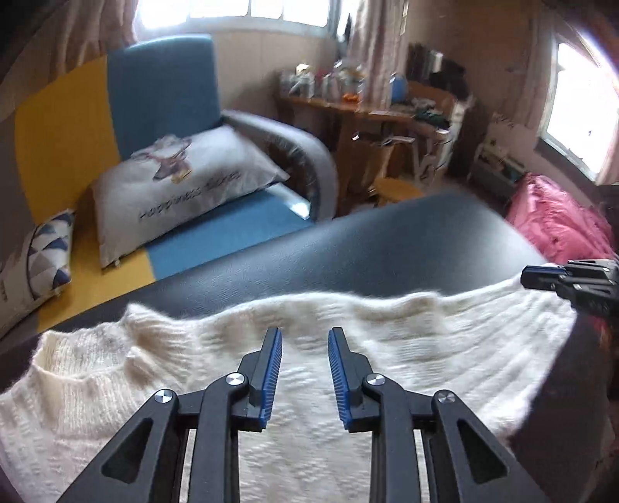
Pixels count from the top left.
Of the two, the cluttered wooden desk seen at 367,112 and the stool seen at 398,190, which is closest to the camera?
cluttered wooden desk

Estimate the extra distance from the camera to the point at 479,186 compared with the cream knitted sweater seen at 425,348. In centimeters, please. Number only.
163.8

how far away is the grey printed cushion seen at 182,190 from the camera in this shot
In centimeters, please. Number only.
49.8

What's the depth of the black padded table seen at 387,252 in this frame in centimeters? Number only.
23.2

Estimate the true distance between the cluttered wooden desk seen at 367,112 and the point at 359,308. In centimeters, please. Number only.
88.2

